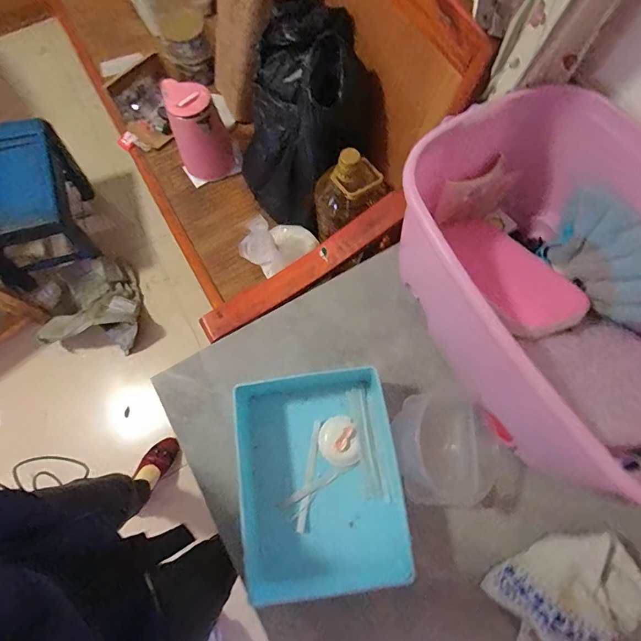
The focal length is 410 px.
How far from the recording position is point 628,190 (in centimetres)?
68.6

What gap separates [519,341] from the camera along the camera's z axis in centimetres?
58.5

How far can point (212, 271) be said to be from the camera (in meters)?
1.092

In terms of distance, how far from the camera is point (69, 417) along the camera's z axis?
4.278 ft

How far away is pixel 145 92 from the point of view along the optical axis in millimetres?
1180

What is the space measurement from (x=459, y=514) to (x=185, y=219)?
0.972m

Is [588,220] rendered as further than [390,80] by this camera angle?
No

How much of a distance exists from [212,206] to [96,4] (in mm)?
785

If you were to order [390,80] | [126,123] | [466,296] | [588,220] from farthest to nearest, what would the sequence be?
[126,123] > [390,80] > [588,220] > [466,296]

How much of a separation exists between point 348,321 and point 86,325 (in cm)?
84.7

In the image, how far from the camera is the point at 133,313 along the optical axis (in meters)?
1.314

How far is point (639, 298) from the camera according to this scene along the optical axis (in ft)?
1.913

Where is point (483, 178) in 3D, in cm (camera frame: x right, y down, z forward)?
(26.4, -23.1, 66.9)

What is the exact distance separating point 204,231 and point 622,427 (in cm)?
101.5

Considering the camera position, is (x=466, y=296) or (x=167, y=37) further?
(x=167, y=37)

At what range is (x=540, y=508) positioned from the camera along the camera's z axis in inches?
25.76

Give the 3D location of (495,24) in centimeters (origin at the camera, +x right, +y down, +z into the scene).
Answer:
(24.6, -41.5, 57.9)

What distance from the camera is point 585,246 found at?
65.4cm

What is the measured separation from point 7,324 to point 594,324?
151.8 cm

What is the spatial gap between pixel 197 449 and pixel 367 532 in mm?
312

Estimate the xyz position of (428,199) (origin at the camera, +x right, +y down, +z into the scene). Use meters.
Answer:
(0.179, -0.201, 0.683)

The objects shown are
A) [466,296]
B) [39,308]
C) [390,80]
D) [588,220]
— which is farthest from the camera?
[39,308]
